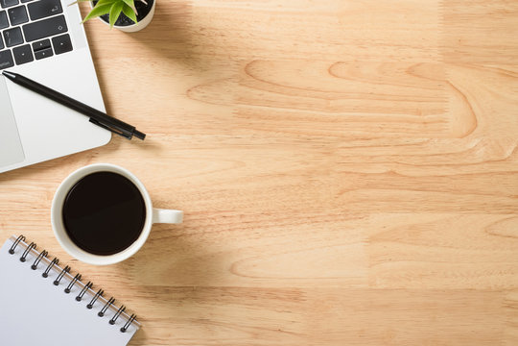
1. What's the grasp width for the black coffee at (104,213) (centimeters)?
7.4 centimeters
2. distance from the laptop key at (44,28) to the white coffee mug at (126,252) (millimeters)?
217 millimeters
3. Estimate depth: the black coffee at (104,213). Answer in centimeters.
66.5 centimeters
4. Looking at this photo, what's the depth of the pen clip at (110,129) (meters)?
0.679 meters
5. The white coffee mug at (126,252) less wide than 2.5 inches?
nope
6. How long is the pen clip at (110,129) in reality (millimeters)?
41 millimeters
